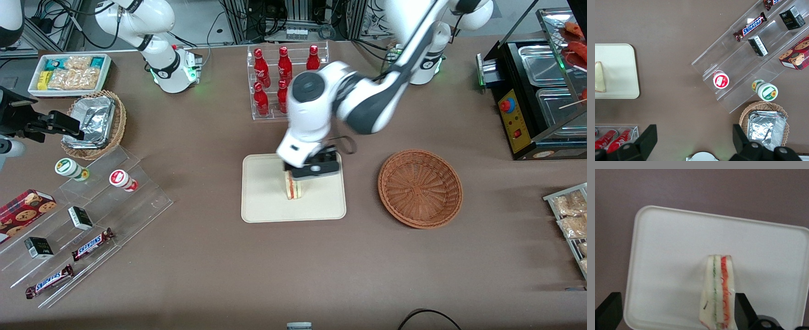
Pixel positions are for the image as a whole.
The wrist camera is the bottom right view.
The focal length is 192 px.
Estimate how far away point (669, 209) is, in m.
0.401
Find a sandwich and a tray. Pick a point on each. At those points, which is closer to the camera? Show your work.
Sandwich: pixel (720, 293), depth ≈ 36.4 cm
Tray: pixel (663, 241), depth ≈ 40.4 cm
Depths: 36.4 < 40.4
Answer: sandwich
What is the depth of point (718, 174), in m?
0.400
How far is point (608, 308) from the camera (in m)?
0.125
